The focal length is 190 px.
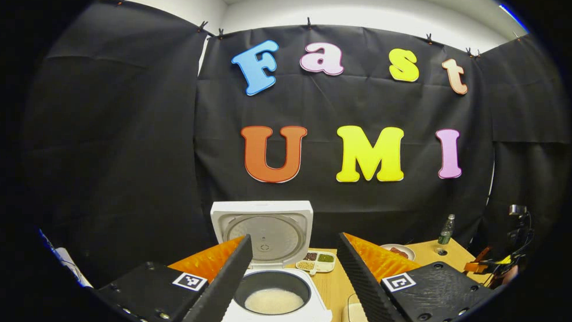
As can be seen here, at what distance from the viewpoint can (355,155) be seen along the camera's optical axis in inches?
31.79

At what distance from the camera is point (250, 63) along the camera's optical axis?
0.83m

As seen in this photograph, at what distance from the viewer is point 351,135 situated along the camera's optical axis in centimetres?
80.6

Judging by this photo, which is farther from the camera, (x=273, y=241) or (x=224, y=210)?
(x=273, y=241)

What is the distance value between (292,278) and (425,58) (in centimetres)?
131.6

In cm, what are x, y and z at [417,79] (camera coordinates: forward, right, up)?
(70.4, 68.5, 48.9)

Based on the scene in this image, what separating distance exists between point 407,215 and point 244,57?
50.13 inches

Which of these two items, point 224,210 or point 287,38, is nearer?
point 224,210

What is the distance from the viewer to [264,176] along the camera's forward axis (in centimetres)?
86.4

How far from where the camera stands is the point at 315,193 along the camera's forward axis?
835 mm

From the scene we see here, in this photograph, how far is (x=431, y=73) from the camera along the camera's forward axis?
672 millimetres

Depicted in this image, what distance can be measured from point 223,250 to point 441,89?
3.802 feet

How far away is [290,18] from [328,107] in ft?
2.34

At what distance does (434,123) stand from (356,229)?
0.74 meters

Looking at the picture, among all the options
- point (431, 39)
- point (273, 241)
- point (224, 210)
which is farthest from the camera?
point (431, 39)

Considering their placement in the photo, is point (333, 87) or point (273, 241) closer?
point (273, 241)

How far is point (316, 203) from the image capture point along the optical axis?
0.83 meters

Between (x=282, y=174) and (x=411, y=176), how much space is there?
0.64 m

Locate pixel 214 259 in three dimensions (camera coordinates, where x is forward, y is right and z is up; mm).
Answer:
(101, -49, -74)

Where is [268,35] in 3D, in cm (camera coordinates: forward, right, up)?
(80.3, -11.8, 79.2)

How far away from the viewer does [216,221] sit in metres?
0.36

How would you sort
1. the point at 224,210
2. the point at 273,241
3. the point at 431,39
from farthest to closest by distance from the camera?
the point at 431,39
the point at 273,241
the point at 224,210

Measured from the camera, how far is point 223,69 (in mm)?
850
